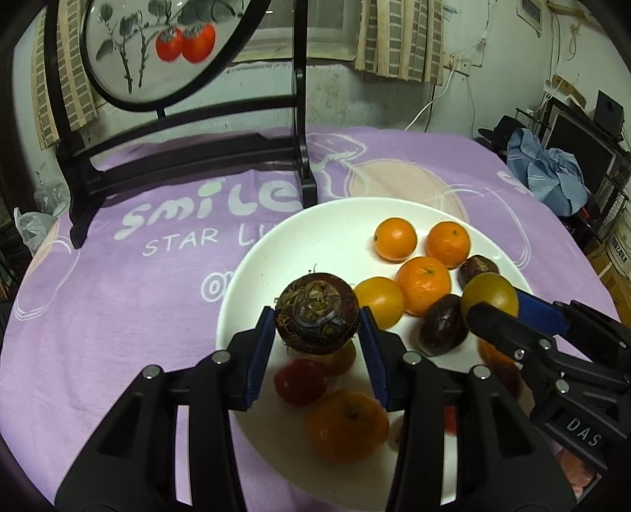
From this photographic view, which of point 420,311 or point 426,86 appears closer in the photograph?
point 420,311

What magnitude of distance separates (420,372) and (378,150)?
338 millimetres

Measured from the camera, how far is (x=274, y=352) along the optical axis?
147 mm

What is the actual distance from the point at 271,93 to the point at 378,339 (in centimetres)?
87.2

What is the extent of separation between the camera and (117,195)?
27.8 centimetres

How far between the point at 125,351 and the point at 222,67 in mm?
264

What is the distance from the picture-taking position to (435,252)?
19.3cm

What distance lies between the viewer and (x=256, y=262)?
169 millimetres

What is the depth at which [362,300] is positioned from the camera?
0.145 metres

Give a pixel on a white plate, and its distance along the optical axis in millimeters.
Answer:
(252,272), 164 millimeters

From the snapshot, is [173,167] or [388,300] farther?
[173,167]

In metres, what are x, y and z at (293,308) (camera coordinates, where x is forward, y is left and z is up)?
(0.112, 0.011, -0.027)

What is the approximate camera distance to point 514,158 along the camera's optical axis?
671 mm

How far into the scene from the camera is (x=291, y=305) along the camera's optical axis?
113 millimetres

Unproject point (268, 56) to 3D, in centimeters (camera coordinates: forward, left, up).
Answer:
(61.4, 15.9, 65.2)

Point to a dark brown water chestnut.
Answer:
[318,311]

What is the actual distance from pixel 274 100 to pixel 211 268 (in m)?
0.193

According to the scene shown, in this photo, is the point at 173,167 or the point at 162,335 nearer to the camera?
the point at 162,335

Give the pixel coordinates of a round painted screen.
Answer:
[158, 47]

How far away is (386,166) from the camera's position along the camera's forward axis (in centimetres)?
30.3
